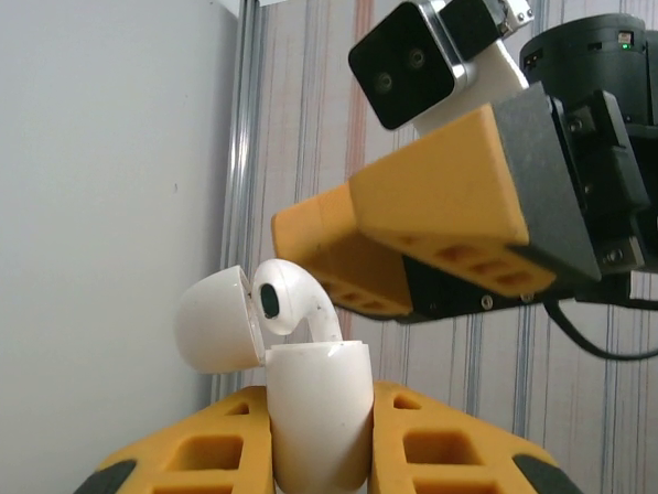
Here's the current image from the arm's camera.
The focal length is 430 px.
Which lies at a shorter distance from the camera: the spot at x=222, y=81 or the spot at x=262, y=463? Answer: spot at x=262, y=463
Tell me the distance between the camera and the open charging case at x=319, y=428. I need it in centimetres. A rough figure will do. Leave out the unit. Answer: 7
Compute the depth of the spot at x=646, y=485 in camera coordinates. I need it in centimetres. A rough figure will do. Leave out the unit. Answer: 59
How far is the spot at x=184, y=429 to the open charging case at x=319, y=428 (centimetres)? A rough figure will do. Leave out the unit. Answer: 2
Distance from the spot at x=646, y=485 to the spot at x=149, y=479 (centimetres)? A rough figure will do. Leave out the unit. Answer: 75
